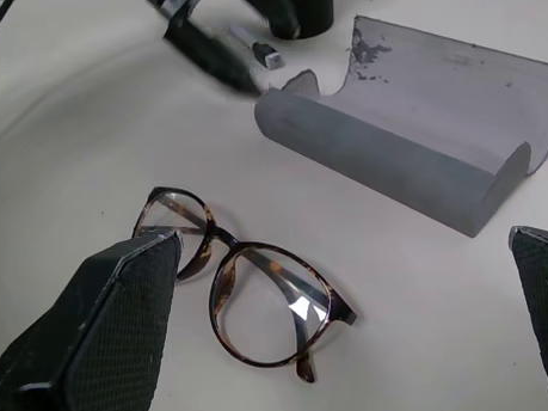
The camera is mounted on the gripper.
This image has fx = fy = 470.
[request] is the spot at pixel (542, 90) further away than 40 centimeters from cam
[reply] Nope.
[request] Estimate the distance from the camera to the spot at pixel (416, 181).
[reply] 24.0 centimeters.
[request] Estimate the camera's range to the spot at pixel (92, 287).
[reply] 7.1 centimeters.
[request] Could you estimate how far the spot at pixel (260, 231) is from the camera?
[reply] 24.7 centimeters.
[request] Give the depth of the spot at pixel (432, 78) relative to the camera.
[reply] 31.1 centimeters.
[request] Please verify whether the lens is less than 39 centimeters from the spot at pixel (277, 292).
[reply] Yep.
